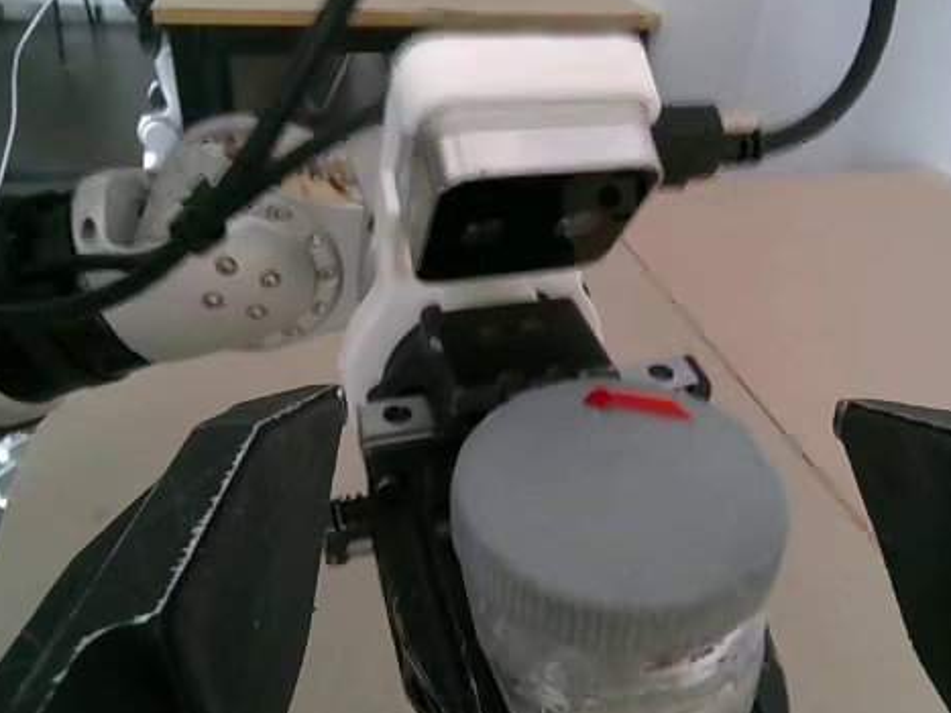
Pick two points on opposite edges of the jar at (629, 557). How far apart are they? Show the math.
Real size ≈ 4.1 cm
Edge pixels: (457, 542), (778, 570)
Apparent size = √((778 − 457)² + (570 − 542)²) = 322 px
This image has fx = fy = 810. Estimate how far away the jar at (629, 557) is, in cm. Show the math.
Distance = focal length × real size / apparent size = 810 × 4.1 / 322 = 10.3 cm
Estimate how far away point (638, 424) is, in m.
0.119
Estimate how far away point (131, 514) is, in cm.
6.7
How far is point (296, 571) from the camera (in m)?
0.083
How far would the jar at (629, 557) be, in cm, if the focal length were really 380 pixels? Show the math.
Distance = focal length × real size / apparent size = 380 × 4.1 / 322 = 4.8 cm
